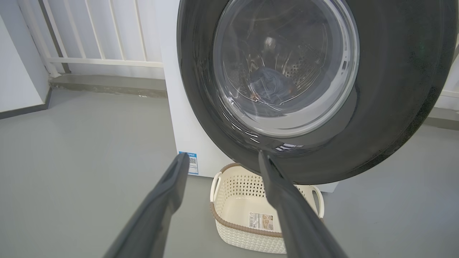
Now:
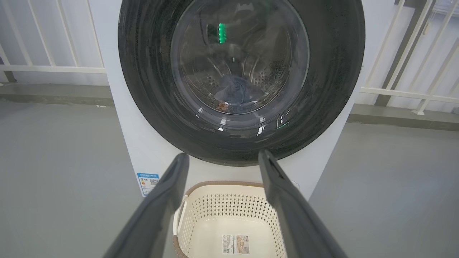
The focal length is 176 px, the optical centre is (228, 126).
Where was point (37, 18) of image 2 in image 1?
[91, 16]
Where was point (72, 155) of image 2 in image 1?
[121, 136]
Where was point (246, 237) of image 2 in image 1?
[270, 216]
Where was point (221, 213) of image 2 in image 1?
[248, 193]
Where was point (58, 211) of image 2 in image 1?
[112, 180]
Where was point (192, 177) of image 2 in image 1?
[225, 159]
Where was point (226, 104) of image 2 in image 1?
[258, 94]
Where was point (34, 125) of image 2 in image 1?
[88, 110]
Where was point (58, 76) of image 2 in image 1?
[106, 68]
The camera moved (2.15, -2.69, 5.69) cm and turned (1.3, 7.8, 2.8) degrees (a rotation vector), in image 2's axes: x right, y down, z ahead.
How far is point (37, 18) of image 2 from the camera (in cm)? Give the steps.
Match in image 1: (91, 16)
Lens distortion: too large to triangulate
Depth by eye ≈ 95.9 cm
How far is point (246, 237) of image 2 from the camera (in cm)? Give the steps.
Match in image 1: (270, 216)
Lens distortion: small
Without the rotation = (270, 216) rotated by (-1.3, -7.8, -2.8) degrees = (250, 217)
Parallax in y = 217 - 237 = -20 px
Pixels from centre = 217 - 126 = 91 px
Depth = (focal length × move down - pixels from centre × move ahead) / parallax = (176 × (-2.69) - 91 × 5.69) / (-20) = (-473.44 - 517.79) / (-20) = -991.23 / (-20) = 49.6 cm
